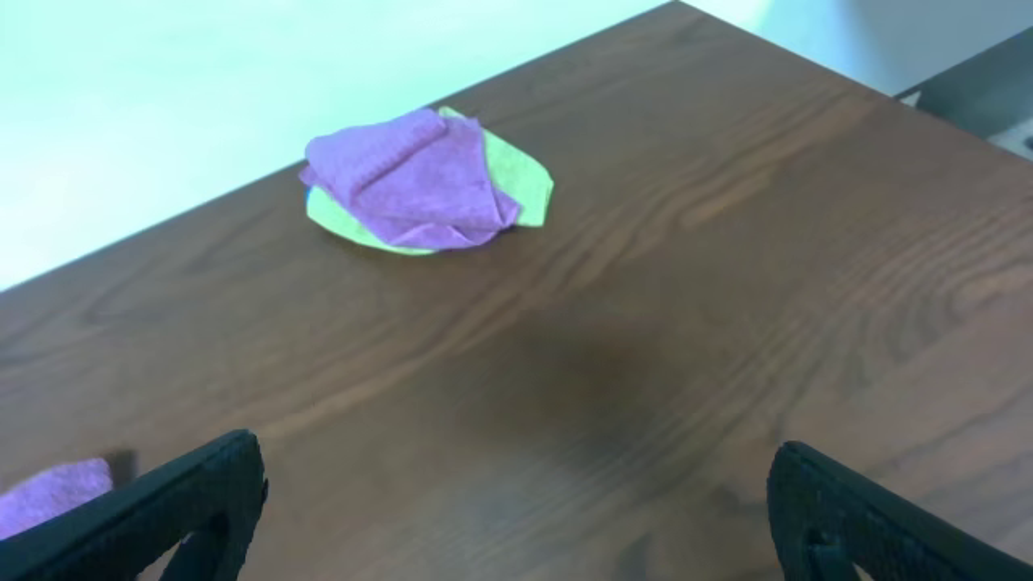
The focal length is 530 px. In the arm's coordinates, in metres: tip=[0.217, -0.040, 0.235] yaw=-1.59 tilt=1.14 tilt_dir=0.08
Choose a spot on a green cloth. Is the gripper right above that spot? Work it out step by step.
Green cloth: at (518, 175)
Where the gripper would land: below the image
Error right in the image ≈ -0.039 m
Error up in the image ≈ 0.362 m
Image right, in the arm's axes = (cos(yaw), sin(yaw)) = (cos(-1.59), sin(-1.59)) = (-0.019, -1.000)
Image up, in the arm's axes = (-sin(yaw), cos(yaw)) = (1.000, -0.019)
Move = error right × image right + error up × image up = -0.039 × (-0.019, -1.000) + 0.362 × (1.000, -0.019) = (0.363, 0.032) m
Goal = tip + move = (0.217, -0.040) + (0.363, 0.032) = (0.580, -0.008) m
Length of the move = √(0.363² + 0.032²) = 0.364 m
Lined up (within 0.02 m)? 0.364 ≥ 0.02, so no
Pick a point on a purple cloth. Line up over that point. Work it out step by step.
Purple cloth: at (399, 168)
Where the gripper would land: below the image
Error right in the image ≈ -0.137 m
Error up in the image ≈ 0.339 m
Image right, in the arm's axes = (cos(yaw), sin(yaw)) = (cos(-1.59), sin(-1.59)) = (-0.019, -1.000)
Image up, in the arm's axes = (-sin(yaw), cos(yaw)) = (1.000, -0.019)
Move = error right × image right + error up × image up = -0.137 × (-0.019, -1.000) + 0.339 × (1.000, -0.019) = (0.342, 0.131) m
Goal = tip + move = (0.217, -0.040) + (0.342, 0.131) = (0.559, 0.091) m
Length of the move = √(0.342² + 0.131²) = 0.366 m
Lined up to begin with (within 0.02 m)? 0.366 ≥ 0.02, so no
